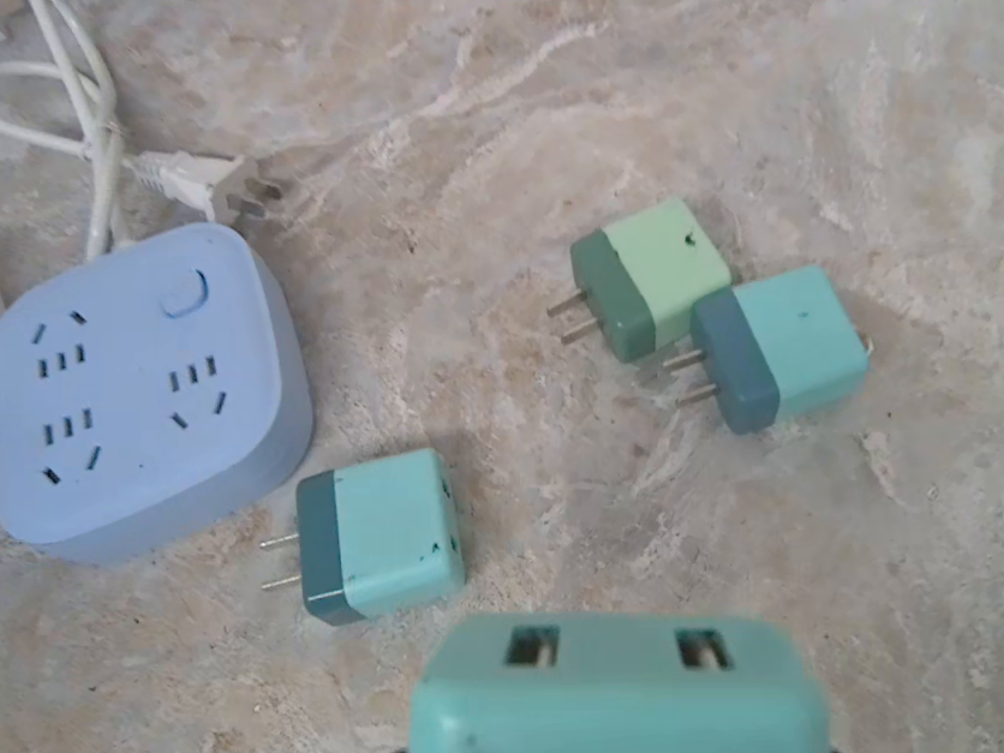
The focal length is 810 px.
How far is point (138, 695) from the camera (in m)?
0.257
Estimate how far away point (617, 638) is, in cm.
8.8
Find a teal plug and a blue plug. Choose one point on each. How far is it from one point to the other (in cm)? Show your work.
Teal plug: pixel (619, 747), depth ≈ 7.4 cm
Blue plug: pixel (147, 392), depth ≈ 27.0 cm
Offset in the image plane ≈ 15.3 cm
Depth offset = 27.0 - 7.4 = 19.6 cm
Distance = √(offset in the image plane² + depth offset²) = √(15.3² + 19.6²) = 24.9 cm
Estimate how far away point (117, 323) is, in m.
0.283
